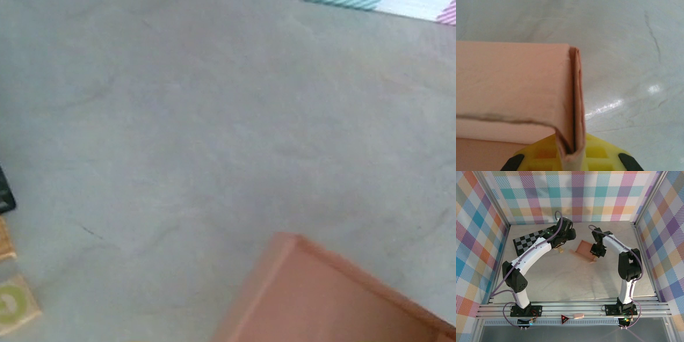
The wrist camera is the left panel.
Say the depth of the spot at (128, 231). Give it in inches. From where the picture was taken, the spot at (128, 231) is about 14.1 inches away.
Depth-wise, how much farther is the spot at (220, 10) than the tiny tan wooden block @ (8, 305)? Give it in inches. The depth of the spot at (220, 10) exceeds that of the tiny tan wooden block @ (8, 305) by 6.6 inches.
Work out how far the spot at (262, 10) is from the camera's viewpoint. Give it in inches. Measured from the camera, the spot at (262, 10) is 19.1 inches away.
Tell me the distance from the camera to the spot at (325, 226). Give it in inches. Measured from the camera, the spot at (325, 226) is 16.1 inches away.
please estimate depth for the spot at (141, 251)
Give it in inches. The camera sees the spot at (141, 251) at a depth of 13.9 inches.
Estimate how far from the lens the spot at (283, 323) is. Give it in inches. The spot at (283, 323) appears at a camera distance of 12.4 inches.
